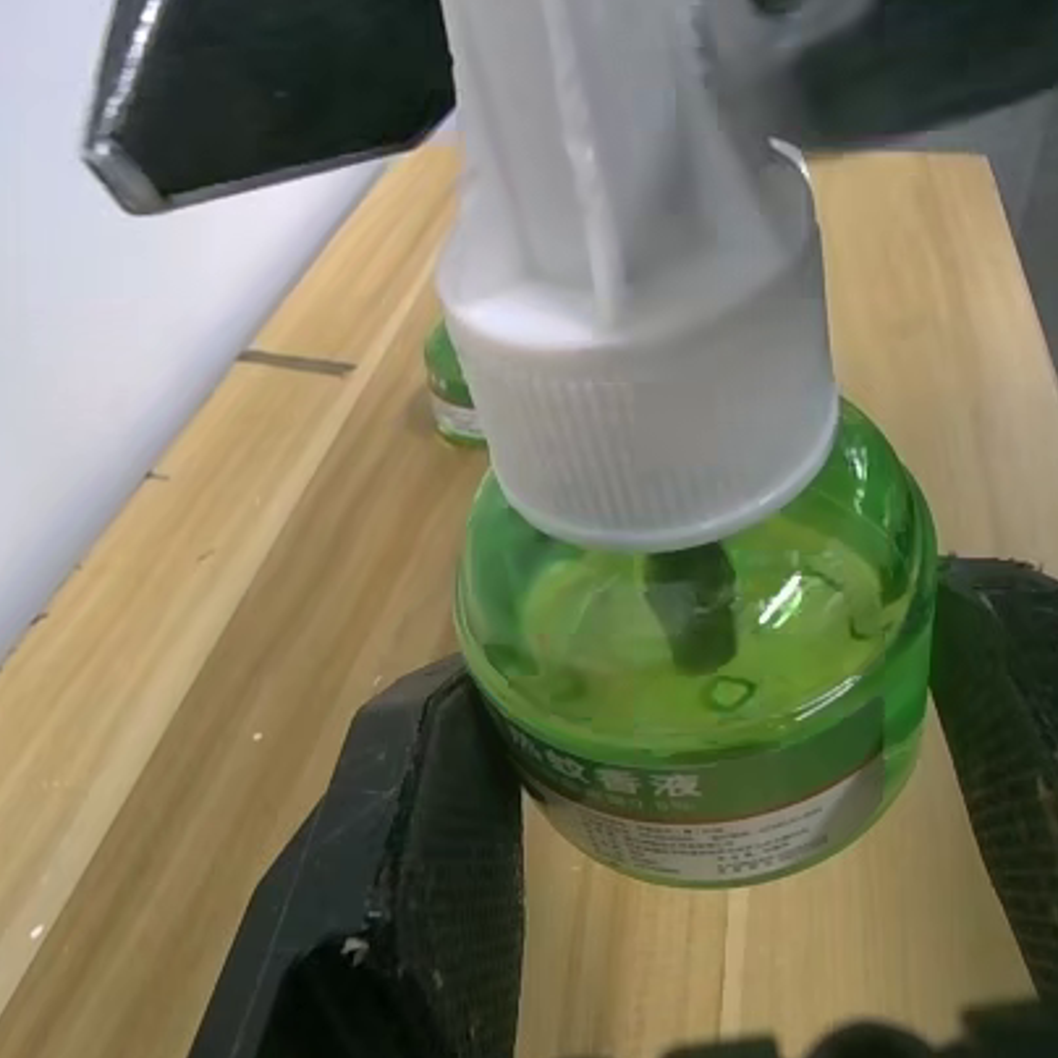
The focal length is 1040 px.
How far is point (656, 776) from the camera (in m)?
0.080
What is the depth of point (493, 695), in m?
0.084
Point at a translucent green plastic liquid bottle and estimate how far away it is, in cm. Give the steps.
Pixel: (713, 708)
Endpoints: (494, 704), (930, 617)
Span in pixels = sqrt((930 - 494)^2 + (704 - 617)^2) = 445 px
True span: about 3.6 cm
Depth = focal length * true span / span in pixels = 1040 * 3.6 / 445 = 8.4 cm
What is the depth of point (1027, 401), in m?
0.368
